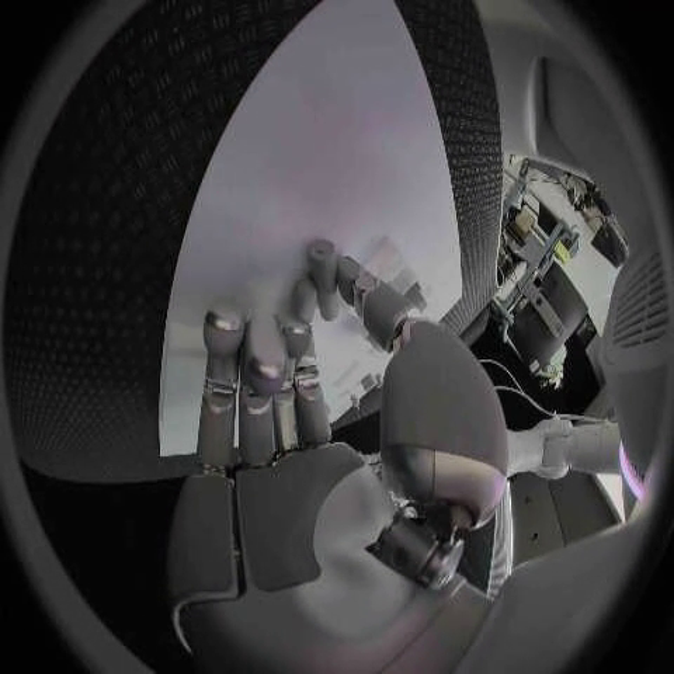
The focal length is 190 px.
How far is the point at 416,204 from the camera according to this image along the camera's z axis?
0.377ft

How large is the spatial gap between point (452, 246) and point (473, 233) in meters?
0.057

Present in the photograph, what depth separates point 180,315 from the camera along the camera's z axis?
8.7 centimetres

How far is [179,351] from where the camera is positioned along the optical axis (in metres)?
0.101

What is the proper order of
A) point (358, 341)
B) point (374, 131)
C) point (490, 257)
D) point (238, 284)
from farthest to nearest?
point (490, 257) → point (358, 341) → point (238, 284) → point (374, 131)

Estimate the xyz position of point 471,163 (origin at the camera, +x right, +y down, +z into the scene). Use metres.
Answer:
(0.117, -0.117, 0.108)

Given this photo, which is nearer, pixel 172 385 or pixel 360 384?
pixel 172 385

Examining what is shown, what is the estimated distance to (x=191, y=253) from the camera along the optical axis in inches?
2.79

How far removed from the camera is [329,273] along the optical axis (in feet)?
0.361

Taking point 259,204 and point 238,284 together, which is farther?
point 238,284

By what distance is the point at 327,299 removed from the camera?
128mm

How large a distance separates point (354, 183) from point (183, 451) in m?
0.308

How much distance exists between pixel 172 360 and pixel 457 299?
0.403 meters

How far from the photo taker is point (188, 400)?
0.451 feet

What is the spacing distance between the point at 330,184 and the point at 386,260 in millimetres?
60

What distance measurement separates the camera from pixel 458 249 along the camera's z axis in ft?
0.609

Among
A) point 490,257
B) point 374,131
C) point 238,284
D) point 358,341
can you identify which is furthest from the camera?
point 490,257

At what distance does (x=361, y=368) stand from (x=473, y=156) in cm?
24.6

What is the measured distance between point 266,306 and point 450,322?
42.4 centimetres

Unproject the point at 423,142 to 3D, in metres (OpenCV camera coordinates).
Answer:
(0.055, -0.093, 0.083)

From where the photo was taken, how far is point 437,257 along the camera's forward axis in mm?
174

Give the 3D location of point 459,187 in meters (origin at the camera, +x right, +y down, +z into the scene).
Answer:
(0.111, -0.104, 0.123)
